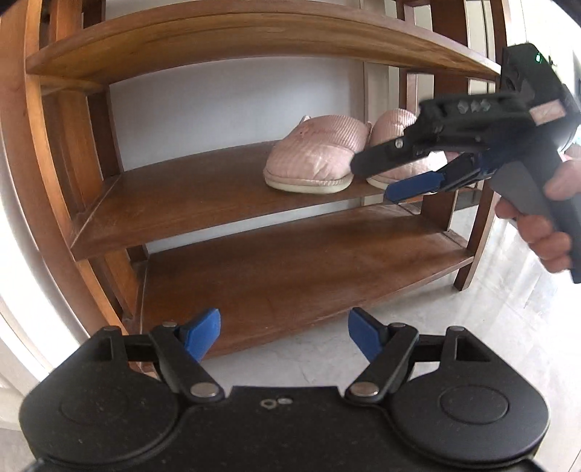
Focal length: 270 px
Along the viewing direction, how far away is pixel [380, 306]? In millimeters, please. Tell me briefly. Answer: Looks like 513 mm.
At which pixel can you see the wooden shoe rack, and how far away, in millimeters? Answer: [225, 202], 252 mm
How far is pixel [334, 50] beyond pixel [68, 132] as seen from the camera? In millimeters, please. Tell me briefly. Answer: Roughly 129 mm farther from the camera.
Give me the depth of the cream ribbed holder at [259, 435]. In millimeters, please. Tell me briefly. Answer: No cream ribbed holder in view, so I can't say.
